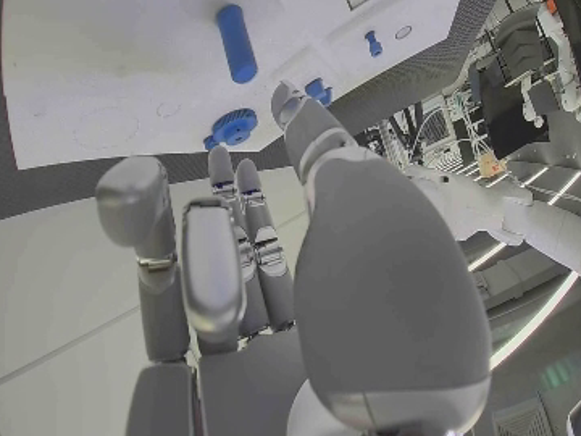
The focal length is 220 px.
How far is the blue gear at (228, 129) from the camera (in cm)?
27.8
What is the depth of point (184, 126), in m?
0.23
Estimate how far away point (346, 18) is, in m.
0.17
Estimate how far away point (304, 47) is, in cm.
19.1
